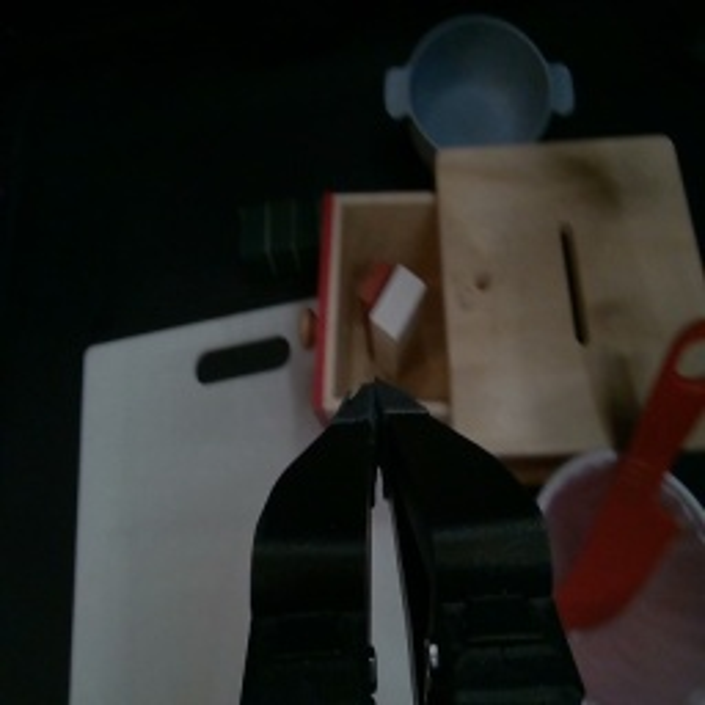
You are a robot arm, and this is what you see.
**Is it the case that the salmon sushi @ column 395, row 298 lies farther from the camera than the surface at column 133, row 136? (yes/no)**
No

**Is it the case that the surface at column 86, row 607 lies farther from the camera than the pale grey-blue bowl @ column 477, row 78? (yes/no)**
No

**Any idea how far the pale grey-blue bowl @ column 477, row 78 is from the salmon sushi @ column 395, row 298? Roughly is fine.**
23 centimetres

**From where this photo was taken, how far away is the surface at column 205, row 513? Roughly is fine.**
34 centimetres

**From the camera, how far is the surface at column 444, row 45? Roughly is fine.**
39 centimetres

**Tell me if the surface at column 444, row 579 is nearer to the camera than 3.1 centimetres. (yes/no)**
No

